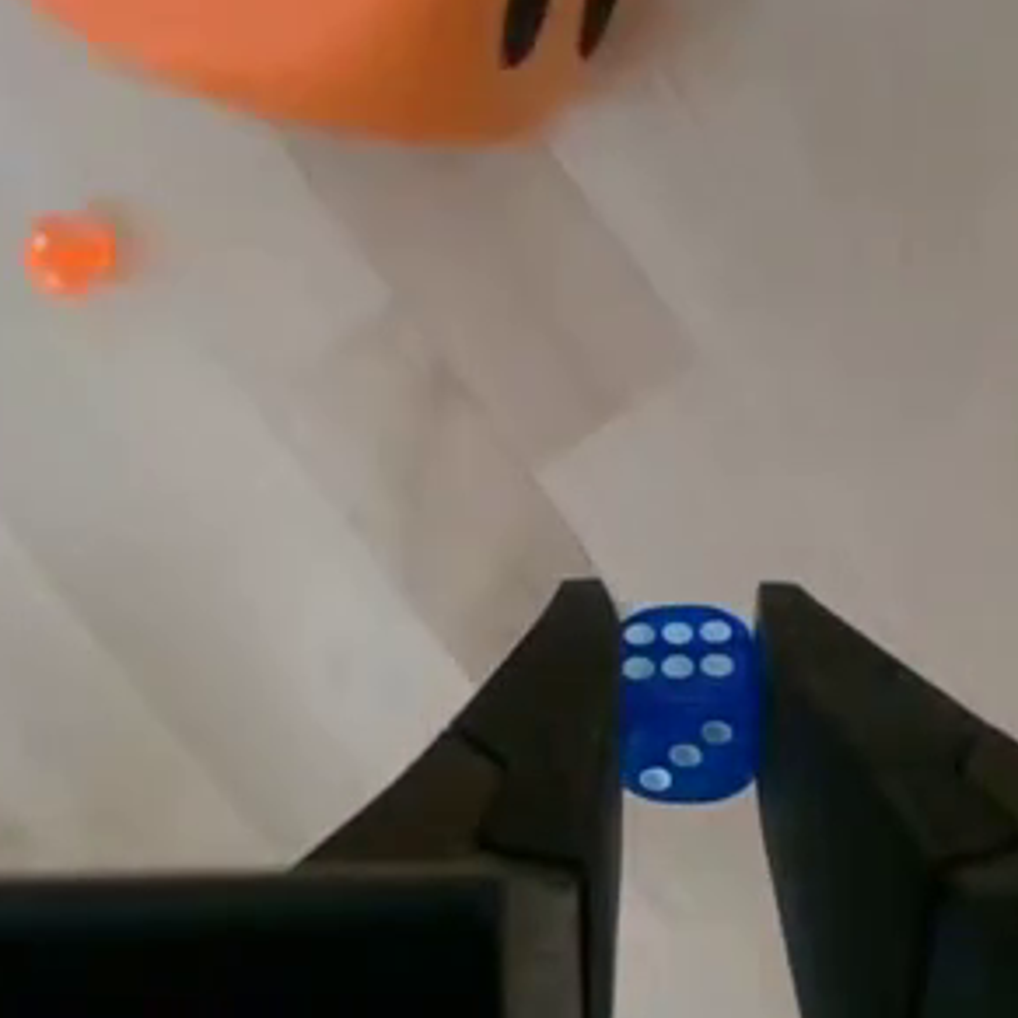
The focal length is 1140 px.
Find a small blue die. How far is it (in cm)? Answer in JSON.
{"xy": [683, 704], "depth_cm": 9.7}
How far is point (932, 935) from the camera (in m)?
0.062
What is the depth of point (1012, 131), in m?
0.189
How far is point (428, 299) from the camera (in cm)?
23.6
